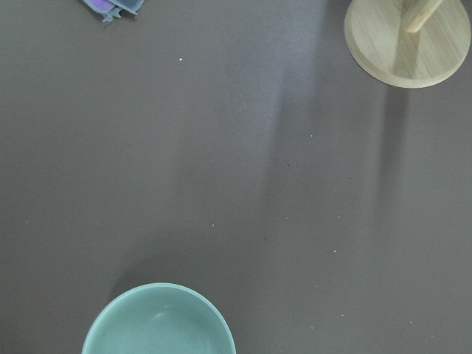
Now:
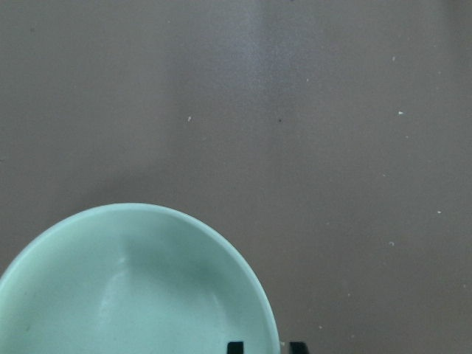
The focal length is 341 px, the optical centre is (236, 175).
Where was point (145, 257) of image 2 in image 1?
[173, 306]
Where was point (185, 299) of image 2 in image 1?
[189, 334]
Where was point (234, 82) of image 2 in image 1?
[243, 209]
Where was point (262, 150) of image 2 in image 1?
[250, 255]
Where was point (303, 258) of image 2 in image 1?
[260, 324]
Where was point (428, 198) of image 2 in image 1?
[338, 305]
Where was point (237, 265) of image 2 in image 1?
[224, 328]
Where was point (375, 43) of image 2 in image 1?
[330, 204]
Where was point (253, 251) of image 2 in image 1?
[233, 313]
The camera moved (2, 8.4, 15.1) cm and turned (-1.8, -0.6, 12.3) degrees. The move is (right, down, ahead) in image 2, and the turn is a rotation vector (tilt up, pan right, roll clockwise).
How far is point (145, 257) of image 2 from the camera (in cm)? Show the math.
In image 1: (173, 306)
Lens distortion: small
With the camera's turn undone = (173, 306) rotated by (1.8, 0.6, -12.3) degrees = (205, 304)
Shift in x = 205 - 145 = 60 px
Pixels from centre = 205 - 236 = -31 px
Depth = (focal length * move right - pixels from centre * move ahead) / shift = (341 * 2 - (-31) * 15.1) / 60 = (682 - (-468.1)) / 60 = 1150.1 / 60 = 19.2 cm
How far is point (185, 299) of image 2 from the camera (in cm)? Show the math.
In image 1: (189, 334)
Lens distortion: small
With the camera's turn undone = (189, 334) rotated by (1.8, 0.6, -12.3) degrees = (227, 327)
Shift in x = 227 - 185 = 42 px
Pixels from centre = 227 - 236 = -9 px
Depth = (focal length * move right - pixels from centre * move ahead) / shift = (341 * 2 - (-9) * 15.1) / 42 = (682 - (-135.9)) / 42 = 817.9 / 42 = 19.5 cm
